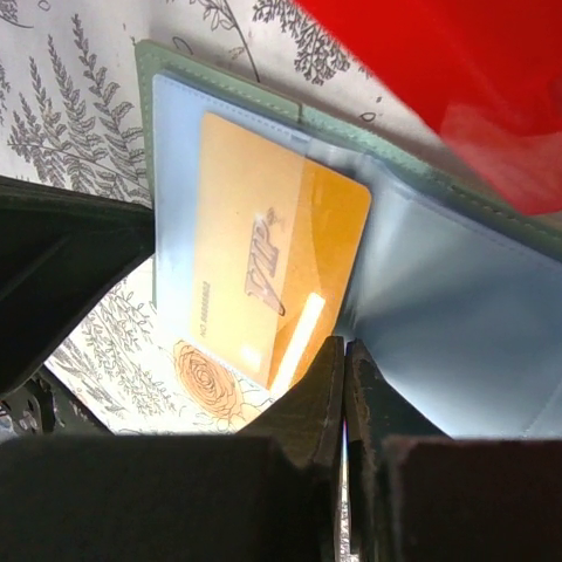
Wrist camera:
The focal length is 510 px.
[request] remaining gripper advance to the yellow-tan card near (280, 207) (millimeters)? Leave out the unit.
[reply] 24
